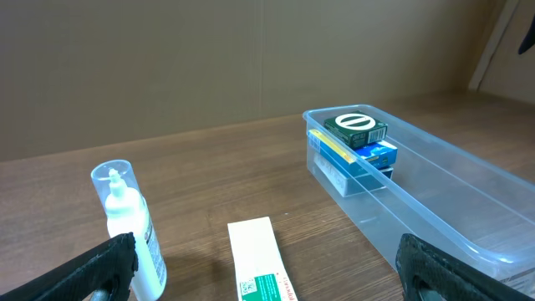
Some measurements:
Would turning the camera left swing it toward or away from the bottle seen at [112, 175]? toward
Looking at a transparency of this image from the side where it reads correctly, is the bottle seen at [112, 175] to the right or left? left
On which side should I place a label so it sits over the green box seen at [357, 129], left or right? right
